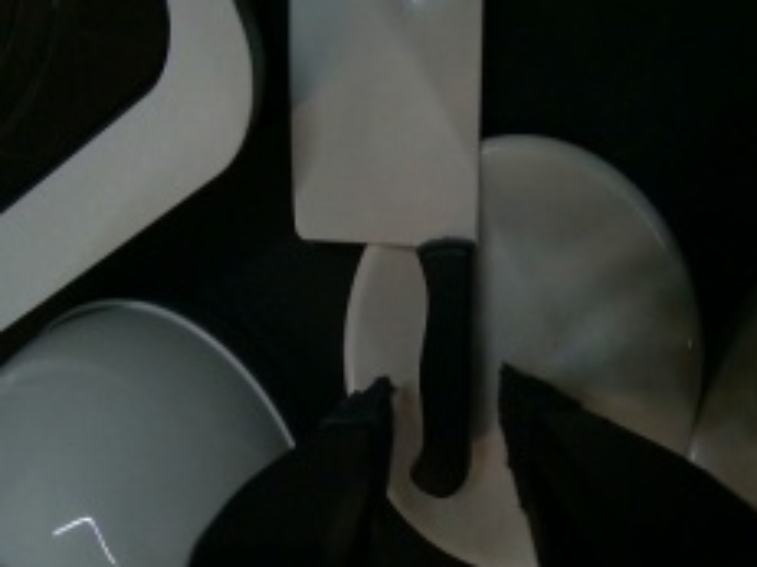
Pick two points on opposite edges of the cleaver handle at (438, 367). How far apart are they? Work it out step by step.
True size ≈ 1.4 cm
Edges: (420, 367), (470, 369)
Size in the image = sqrt((470 - 420)^2 + (369 - 367)^2) = 50 px
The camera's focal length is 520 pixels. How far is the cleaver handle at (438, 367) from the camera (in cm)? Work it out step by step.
Depth = focal length * true size / size in the image = 520 * 1.4 / 50 = 14.6 cm
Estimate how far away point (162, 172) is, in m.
0.130
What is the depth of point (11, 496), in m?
0.128
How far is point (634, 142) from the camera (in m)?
0.144
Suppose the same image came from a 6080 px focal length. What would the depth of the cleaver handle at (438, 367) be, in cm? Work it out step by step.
Depth = focal length * true size / size in the image = 6080 * 1.4 / 50 = 170.2 cm
